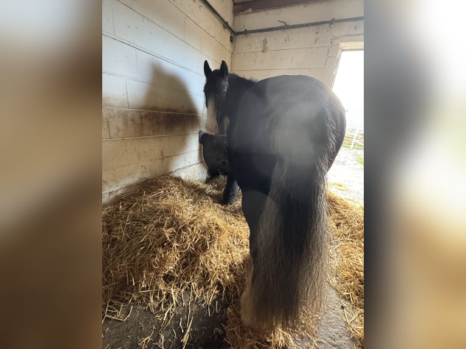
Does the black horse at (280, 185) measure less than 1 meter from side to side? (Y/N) Y
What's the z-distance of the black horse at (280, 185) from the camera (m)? 1.190 meters
